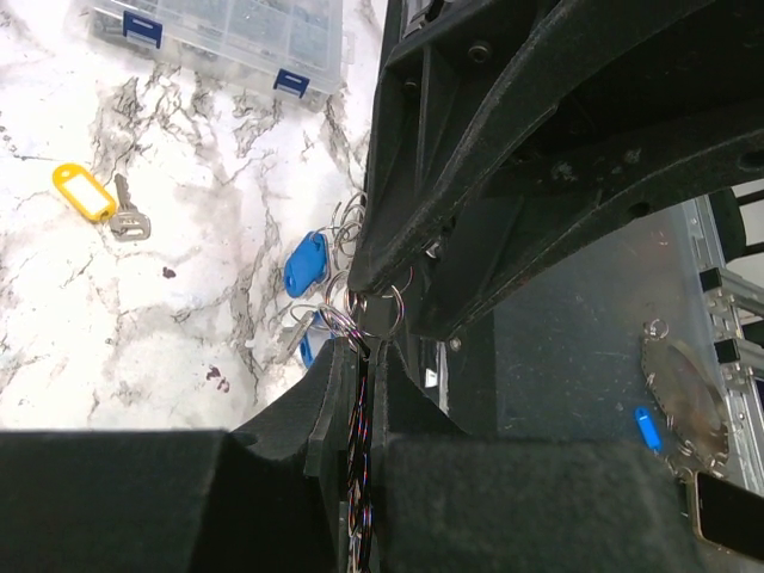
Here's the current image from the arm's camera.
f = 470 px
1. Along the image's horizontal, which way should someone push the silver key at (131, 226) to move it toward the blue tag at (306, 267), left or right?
right
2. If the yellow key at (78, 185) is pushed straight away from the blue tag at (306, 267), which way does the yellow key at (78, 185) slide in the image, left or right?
left
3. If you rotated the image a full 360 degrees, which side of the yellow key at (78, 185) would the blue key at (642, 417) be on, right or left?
right
